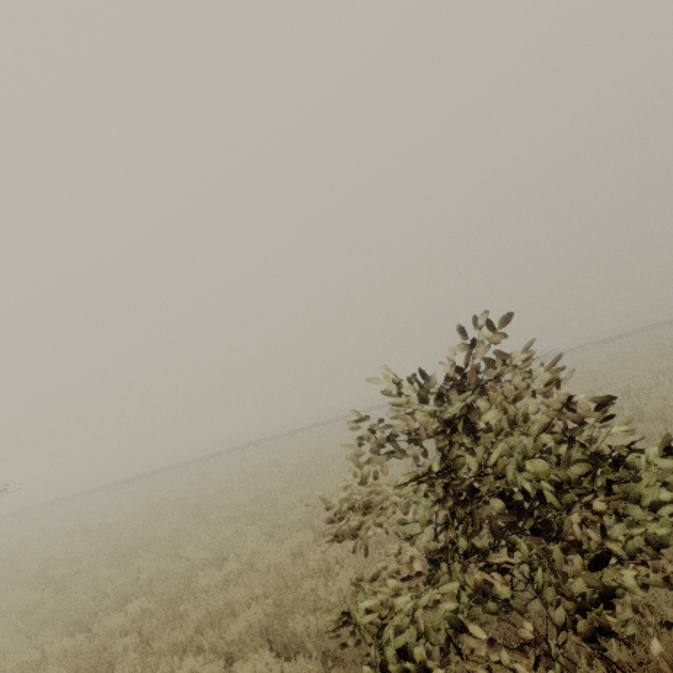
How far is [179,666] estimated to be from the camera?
5178 mm

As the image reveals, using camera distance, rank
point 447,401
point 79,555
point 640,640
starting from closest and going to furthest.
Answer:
1. point 447,401
2. point 640,640
3. point 79,555

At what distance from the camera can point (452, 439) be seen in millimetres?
3275

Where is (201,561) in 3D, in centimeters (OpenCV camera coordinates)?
(-269, 451, 865)

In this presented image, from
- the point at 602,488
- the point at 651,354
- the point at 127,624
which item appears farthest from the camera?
the point at 651,354

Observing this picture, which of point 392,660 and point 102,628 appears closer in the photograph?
point 392,660

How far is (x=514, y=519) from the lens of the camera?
2.92m

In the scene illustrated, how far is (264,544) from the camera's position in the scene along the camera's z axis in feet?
26.9

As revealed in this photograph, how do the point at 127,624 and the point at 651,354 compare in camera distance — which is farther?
the point at 651,354

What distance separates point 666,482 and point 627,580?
0.93 metres

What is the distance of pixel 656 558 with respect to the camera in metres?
3.13

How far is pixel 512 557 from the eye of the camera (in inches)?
147

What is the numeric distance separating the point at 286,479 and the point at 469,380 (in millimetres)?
12420

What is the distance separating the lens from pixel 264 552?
8046 millimetres

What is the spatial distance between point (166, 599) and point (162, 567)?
1420 millimetres

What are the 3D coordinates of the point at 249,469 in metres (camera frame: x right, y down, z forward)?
(-3.92, 6.07, 20.05)

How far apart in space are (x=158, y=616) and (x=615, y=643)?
528cm

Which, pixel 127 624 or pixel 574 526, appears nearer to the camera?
pixel 574 526

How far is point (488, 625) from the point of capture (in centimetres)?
433

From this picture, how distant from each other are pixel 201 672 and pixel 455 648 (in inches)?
145

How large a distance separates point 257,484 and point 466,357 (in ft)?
42.3

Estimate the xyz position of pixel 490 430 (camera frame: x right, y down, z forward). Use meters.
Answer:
(0.96, 0.62, 2.96)

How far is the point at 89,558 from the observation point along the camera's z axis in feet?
34.3
